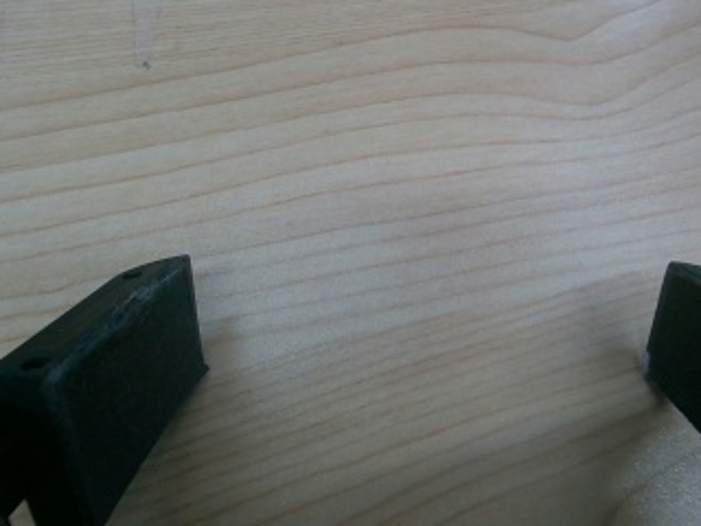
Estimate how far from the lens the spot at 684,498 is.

8.4 cm

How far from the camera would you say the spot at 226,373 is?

9.8 cm

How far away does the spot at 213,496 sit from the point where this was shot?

8.9 cm

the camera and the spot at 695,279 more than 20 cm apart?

no

